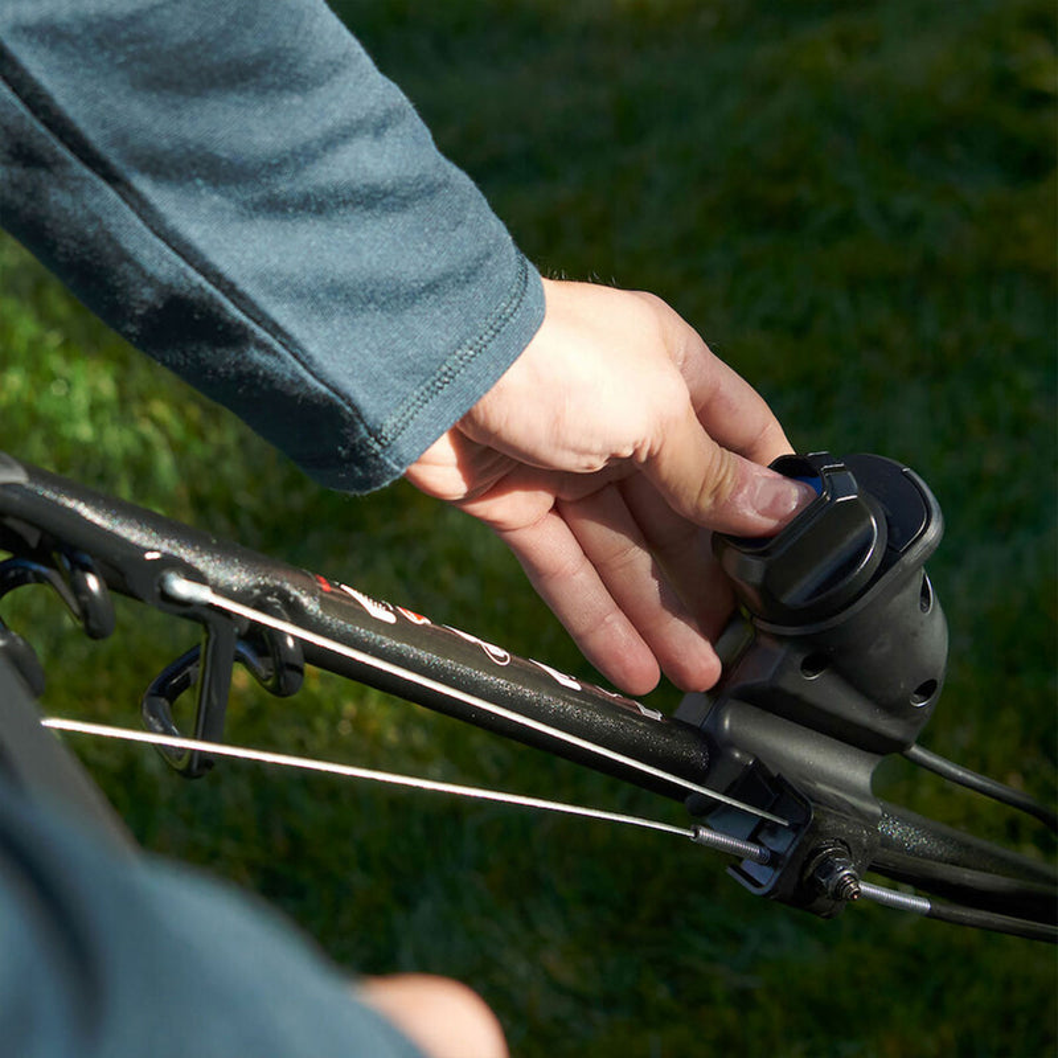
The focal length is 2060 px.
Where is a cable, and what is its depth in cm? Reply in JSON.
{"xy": [411, 780], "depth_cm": 58.1}
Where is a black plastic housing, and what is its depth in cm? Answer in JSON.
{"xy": [827, 659], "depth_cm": 65.8}
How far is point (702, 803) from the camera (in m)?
0.664
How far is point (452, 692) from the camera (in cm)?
61.0
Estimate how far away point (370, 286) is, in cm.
58.8
